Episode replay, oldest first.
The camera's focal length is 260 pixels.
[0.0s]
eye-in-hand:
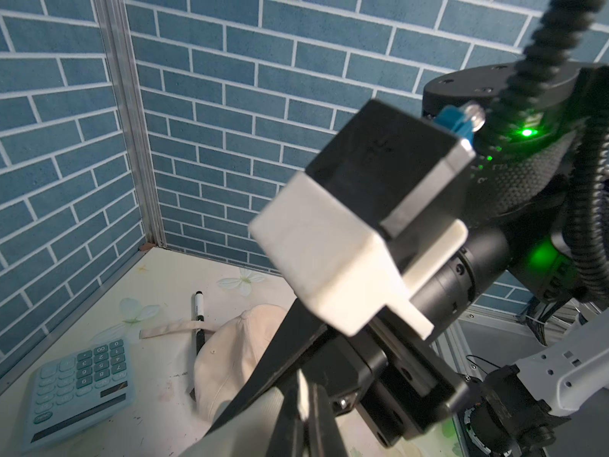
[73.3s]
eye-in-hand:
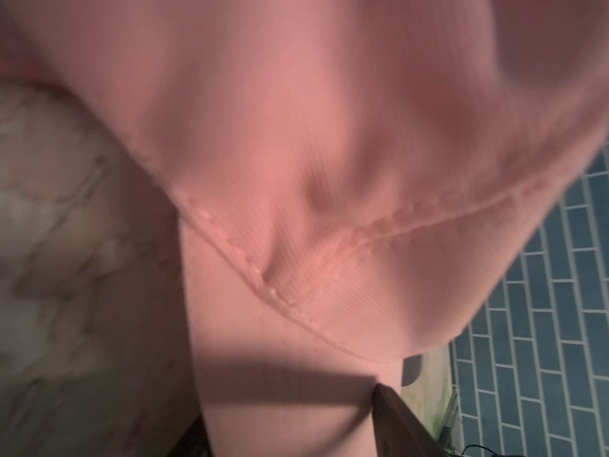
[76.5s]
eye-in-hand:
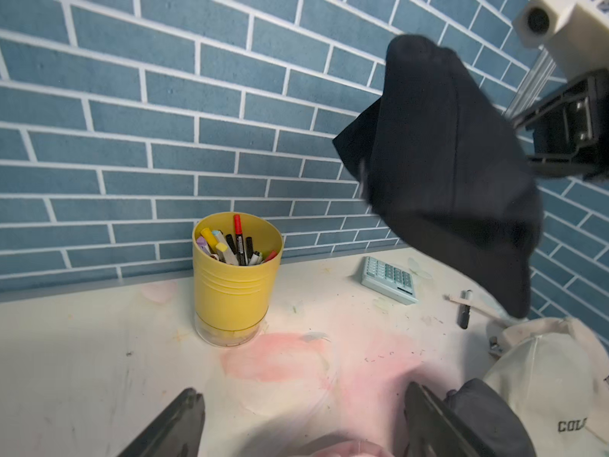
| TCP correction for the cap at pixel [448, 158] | right 72 mm / up 67 mm |
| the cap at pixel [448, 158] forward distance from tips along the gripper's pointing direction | 68 mm |
